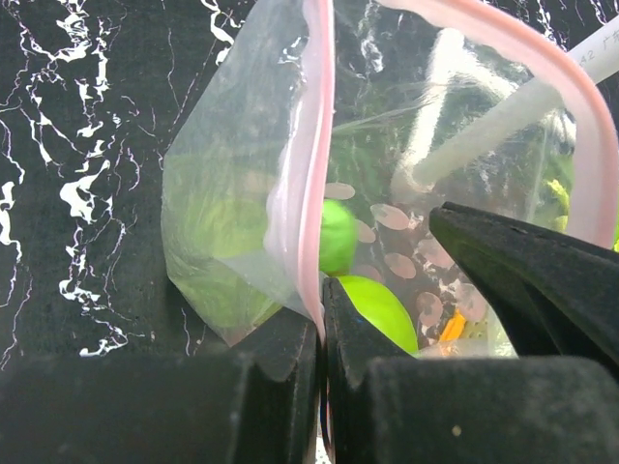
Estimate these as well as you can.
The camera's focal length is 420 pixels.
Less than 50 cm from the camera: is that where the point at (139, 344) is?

yes

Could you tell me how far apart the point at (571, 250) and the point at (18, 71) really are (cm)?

44.7 cm

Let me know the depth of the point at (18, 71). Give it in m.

0.371 m

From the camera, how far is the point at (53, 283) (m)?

0.337 m

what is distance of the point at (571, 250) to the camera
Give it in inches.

2.7 in

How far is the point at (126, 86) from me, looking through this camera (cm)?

39.4 cm

